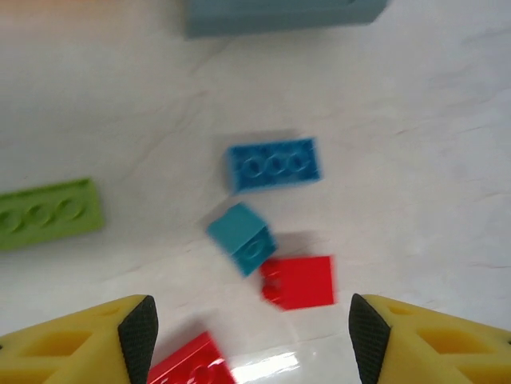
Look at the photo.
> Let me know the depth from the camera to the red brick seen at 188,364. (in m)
The red brick seen at 188,364 sits about 0.183 m away.
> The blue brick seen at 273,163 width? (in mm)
Maybe 30 mm.
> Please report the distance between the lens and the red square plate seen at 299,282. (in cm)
19.8 cm from the camera.
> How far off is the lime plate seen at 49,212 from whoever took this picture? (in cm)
About 18.5 cm.
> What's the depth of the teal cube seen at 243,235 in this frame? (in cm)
I'd estimate 19.5 cm.
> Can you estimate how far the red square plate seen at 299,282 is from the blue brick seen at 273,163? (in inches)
Somewhere around 3.2 in.
